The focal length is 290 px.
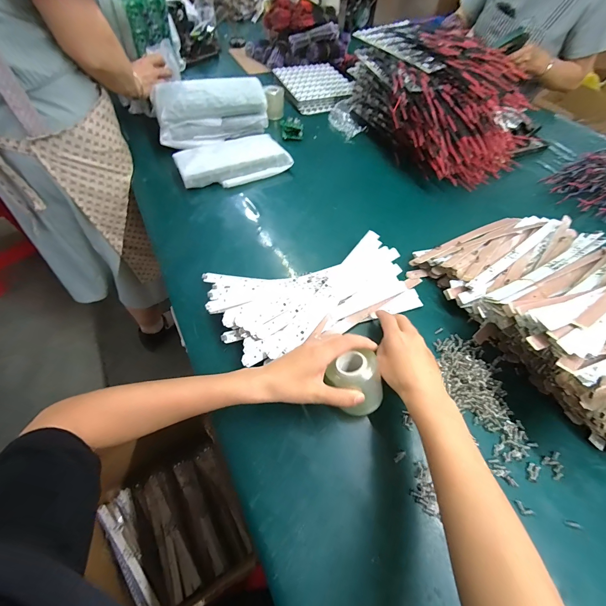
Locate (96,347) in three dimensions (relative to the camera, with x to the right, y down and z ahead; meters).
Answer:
(-0.963, 0.209, 1.359)

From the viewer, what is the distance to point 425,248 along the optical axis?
55.1 centimetres

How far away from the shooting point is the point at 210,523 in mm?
829

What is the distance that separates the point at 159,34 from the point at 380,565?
1107 mm

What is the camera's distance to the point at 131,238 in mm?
752

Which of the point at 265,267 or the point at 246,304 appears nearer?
the point at 246,304

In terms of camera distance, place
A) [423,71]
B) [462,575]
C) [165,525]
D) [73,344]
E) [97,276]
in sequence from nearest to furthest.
[462,575]
[423,71]
[165,525]
[97,276]
[73,344]

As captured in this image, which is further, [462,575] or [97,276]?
[97,276]

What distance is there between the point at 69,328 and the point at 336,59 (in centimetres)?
156.8

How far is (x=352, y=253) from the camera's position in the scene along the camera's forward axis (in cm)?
49.3

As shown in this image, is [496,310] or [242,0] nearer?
[496,310]

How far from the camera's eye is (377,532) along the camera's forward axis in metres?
0.317

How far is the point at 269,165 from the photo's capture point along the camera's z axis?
678 mm

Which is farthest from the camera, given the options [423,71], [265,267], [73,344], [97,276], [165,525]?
[73,344]

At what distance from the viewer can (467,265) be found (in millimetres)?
486

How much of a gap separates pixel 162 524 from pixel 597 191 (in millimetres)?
1383

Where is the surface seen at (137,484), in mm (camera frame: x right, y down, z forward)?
(-509, 560, 899)

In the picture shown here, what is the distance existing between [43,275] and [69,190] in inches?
42.12

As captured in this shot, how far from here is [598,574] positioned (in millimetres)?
311

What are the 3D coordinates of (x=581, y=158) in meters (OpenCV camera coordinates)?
(0.744, -0.387, 0.780)

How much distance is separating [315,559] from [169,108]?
0.846 m

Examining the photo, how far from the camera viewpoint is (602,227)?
64.5cm

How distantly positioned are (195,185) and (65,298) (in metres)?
1.107
